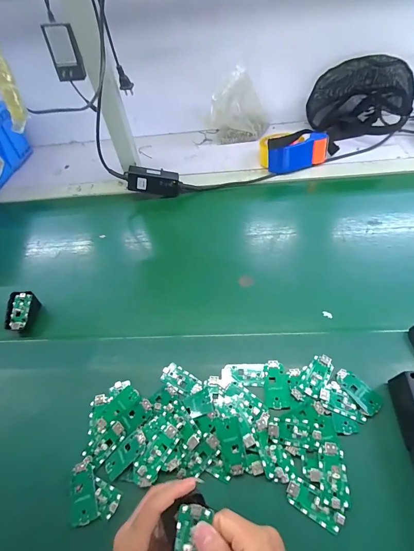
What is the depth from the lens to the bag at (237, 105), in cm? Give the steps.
Opposite edges: (237, 66), (237, 143)
Actual span parallel to the image plane ≈ 20.5 cm
Apparent span = 143 − 66 = 77 px
Focal length ≈ 300 px
Distance = focal length × actual span ÷ apparent span = 300 × 20.5 ÷ 77 = 79.9 cm
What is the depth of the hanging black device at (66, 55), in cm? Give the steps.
Opposite edges: (54, 22), (74, 81)
Actual span parallel to the image plane ≈ 11.3 cm
Apparent span = √((74 − 54)² + (81 − 22)²) = 62 px
Distance = focal length × actual span ÷ apparent span = 300 × 11.3 ÷ 62 = 54.7 cm
